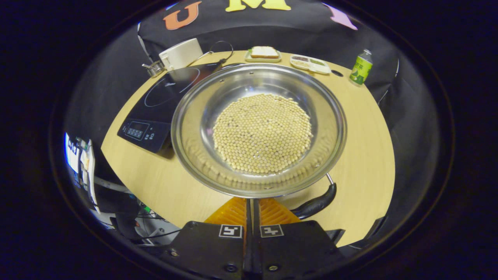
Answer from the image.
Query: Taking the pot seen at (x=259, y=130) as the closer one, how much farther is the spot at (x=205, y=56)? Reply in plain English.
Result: It's 0.349 m farther away.
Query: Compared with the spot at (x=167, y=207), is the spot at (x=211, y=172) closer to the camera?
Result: yep
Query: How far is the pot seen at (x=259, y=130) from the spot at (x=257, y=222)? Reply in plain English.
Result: Around 0.132 m.
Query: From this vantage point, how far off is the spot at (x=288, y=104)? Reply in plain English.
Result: Around 0.184 m.
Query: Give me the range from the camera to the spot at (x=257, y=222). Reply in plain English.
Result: I'd say 0.077 m.
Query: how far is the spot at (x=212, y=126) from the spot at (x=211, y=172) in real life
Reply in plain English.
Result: Around 0.084 m.
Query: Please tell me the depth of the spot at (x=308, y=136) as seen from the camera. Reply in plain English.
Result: About 0.163 m.
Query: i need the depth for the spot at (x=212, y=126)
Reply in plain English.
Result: Estimated at 0.183 m.
